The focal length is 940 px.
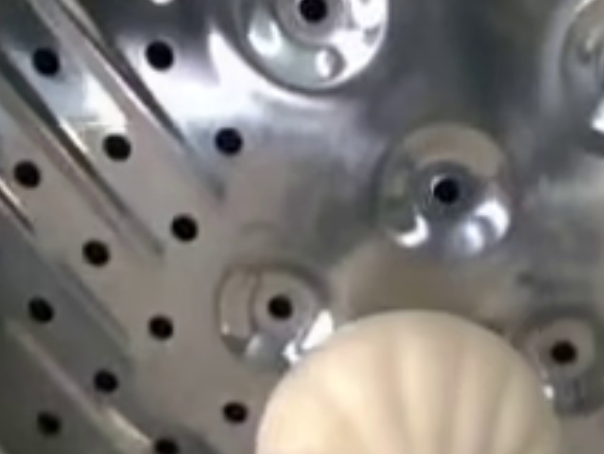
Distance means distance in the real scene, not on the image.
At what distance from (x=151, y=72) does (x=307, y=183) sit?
44mm

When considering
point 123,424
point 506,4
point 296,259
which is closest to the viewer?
point 506,4

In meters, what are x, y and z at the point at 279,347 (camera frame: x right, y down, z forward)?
(-0.006, 0.031, 0.241)

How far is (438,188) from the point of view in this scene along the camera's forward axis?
0.223 m

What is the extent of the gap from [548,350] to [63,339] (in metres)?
0.126

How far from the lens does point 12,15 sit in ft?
0.739

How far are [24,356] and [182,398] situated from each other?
4.4cm

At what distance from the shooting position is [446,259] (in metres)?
0.228

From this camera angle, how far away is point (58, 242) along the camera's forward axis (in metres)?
0.242

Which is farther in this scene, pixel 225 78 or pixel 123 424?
pixel 123 424

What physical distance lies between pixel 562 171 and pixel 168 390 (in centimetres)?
11.6

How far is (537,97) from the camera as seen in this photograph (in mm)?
213

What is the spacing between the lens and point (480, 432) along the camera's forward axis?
0.218m

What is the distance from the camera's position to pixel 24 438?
0.262 m

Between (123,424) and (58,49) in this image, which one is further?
(123,424)

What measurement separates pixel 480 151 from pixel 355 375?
6.1cm

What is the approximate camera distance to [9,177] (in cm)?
23.8

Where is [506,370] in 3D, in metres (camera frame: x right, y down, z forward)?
(0.050, 0.035, 0.225)

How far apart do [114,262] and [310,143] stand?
59 millimetres

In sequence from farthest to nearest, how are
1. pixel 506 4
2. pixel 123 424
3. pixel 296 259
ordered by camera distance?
pixel 123 424
pixel 296 259
pixel 506 4

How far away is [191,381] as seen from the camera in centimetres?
24.9

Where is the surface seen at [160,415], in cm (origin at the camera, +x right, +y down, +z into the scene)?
(-3.8, 5.1, 25.4)
